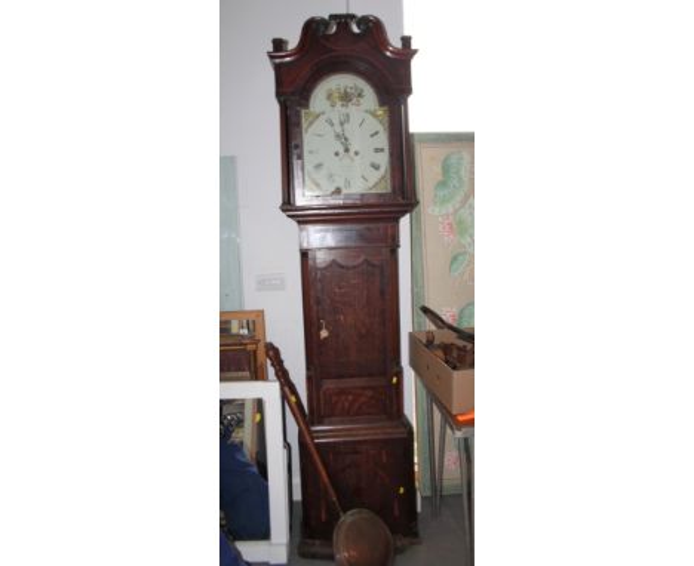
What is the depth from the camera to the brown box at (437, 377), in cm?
134.7
